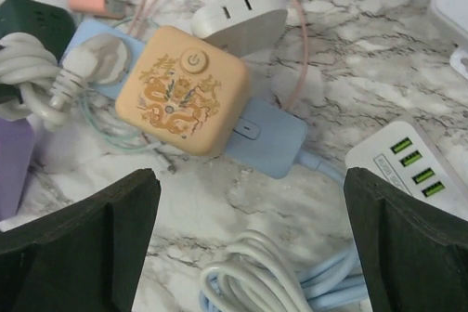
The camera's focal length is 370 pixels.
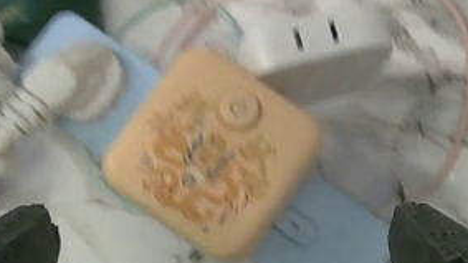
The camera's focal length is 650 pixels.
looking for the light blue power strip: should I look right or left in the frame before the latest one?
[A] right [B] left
B
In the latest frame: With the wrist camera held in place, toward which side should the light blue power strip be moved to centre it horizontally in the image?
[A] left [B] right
A
